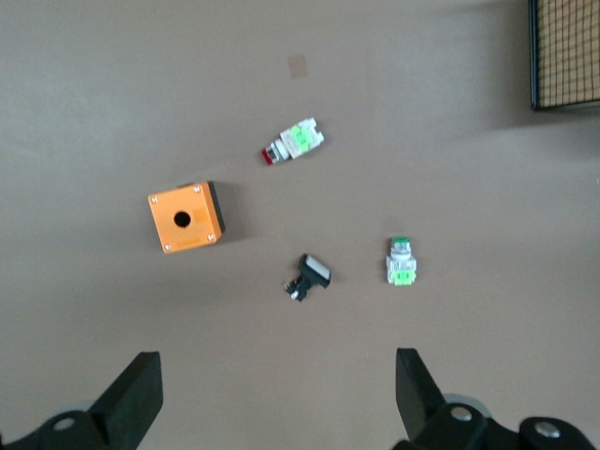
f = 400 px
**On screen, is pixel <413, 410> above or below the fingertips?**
below

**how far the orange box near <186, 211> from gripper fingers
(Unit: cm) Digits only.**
37.3

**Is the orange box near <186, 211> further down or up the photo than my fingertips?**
up

